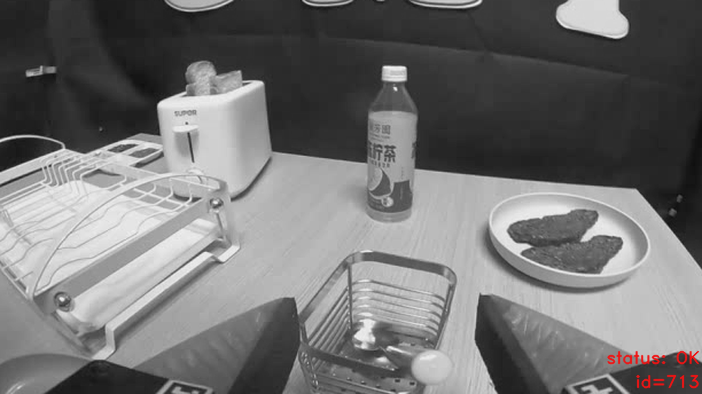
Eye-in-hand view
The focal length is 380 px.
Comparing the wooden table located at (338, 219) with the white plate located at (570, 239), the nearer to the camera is the white plate.
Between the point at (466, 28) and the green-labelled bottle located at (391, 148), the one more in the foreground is the green-labelled bottle located at (391, 148).
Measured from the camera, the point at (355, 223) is 0.47m away.
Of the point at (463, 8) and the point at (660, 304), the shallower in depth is the point at (660, 304).
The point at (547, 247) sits 0.37m from the camera.
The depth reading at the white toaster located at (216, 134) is 0.47m.
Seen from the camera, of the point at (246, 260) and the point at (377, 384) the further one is the point at (246, 260).
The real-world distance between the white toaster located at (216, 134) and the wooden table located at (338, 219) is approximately 0.20m.
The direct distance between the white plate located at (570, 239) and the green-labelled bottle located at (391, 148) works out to 0.24m.
